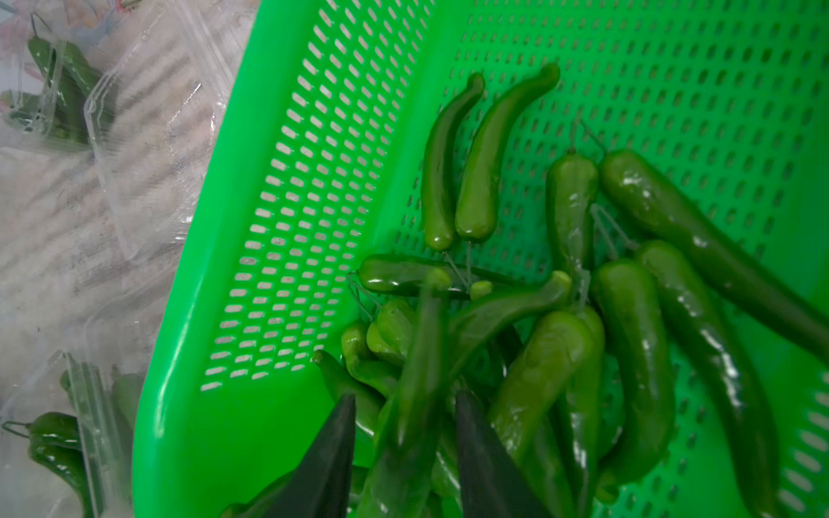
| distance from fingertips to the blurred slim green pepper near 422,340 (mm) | 22 |
